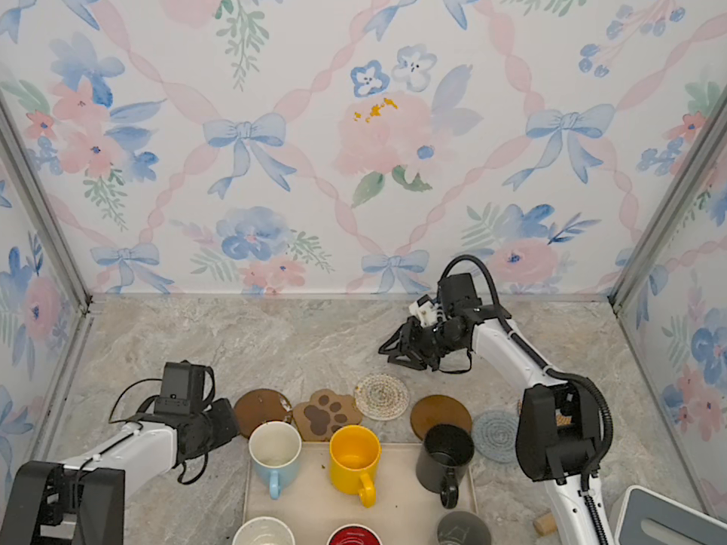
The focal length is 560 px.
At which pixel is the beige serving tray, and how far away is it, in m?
(312, 500), 0.953 m
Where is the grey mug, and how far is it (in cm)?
(458, 543), 87.4 cm
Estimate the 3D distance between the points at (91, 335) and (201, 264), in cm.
27.5
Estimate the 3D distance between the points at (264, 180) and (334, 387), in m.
0.411
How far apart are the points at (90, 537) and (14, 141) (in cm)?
77.8
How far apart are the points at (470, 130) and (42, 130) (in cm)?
73.9
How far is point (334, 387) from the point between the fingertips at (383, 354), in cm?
12.3
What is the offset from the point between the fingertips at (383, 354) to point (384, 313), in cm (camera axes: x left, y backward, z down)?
-1.2, -9.2, -8.9
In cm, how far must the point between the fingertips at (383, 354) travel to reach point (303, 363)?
16.1
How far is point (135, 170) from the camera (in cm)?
102.7
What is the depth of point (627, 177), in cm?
104.3
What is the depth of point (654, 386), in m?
1.147
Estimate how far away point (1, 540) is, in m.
0.476
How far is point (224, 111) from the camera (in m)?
0.953
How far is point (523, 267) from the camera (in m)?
1.211
